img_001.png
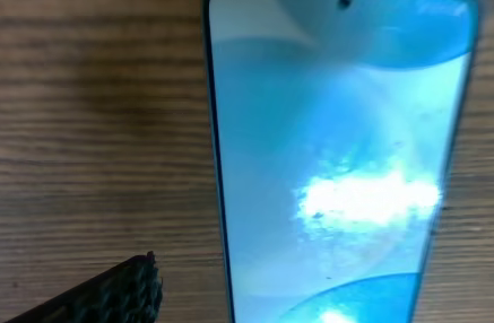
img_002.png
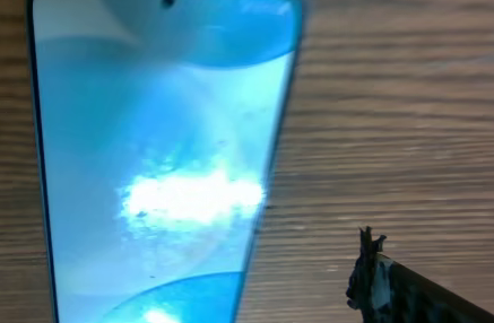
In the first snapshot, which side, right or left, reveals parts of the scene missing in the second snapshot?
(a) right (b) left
b
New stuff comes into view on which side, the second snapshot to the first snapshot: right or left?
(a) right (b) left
b
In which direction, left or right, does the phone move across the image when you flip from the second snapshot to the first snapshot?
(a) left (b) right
b
